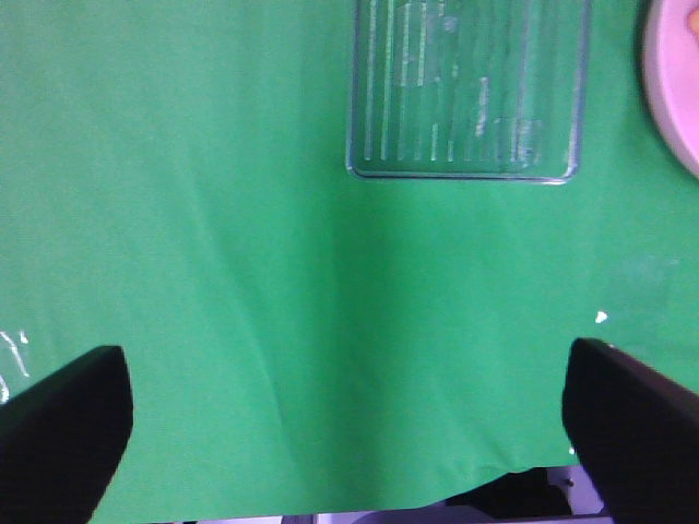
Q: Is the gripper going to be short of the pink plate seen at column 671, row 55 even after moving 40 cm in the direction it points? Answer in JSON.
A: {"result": false}
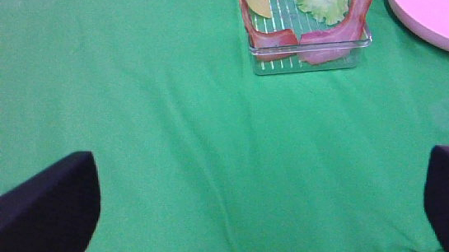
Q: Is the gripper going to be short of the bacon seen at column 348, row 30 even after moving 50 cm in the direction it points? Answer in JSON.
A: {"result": false}
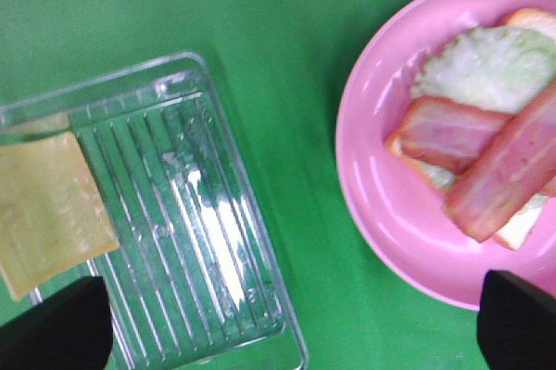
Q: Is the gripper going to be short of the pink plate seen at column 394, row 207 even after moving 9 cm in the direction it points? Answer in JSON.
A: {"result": true}
